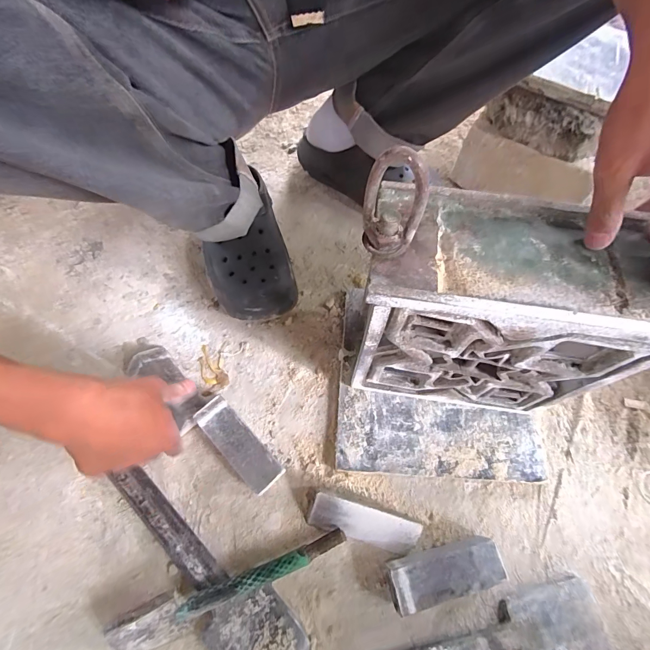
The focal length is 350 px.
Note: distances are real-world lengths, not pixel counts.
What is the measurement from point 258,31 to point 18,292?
0.484m

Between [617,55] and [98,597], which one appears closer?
[98,597]

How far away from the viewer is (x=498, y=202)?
0.297 m

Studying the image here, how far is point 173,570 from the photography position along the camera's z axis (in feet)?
1.234

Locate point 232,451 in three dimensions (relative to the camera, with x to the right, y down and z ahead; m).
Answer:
(-0.101, 0.139, 0.385)

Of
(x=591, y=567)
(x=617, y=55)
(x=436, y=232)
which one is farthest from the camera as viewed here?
(x=617, y=55)

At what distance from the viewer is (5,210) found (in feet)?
1.942

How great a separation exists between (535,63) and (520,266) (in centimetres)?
25.2

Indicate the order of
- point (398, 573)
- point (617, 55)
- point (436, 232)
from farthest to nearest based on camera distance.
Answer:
point (617, 55)
point (398, 573)
point (436, 232)

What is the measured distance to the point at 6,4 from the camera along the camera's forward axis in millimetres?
163

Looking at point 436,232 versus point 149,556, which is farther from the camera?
point 149,556

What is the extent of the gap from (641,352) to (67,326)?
63.7 cm

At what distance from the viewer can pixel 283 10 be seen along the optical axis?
1.113 ft

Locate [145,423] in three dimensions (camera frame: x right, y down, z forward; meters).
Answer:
(-0.154, 0.084, 0.301)

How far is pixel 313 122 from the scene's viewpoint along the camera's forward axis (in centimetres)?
54.7

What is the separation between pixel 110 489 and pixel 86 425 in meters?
0.182

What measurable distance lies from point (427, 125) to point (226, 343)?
396mm

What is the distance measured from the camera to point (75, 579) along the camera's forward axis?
371 millimetres

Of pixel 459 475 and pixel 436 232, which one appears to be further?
pixel 459 475

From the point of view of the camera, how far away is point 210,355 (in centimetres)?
47.3

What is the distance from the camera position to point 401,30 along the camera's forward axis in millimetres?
356

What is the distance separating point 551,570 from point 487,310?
34.1 cm

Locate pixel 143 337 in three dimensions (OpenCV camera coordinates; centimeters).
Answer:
(-25.0, 1.7, 48.2)
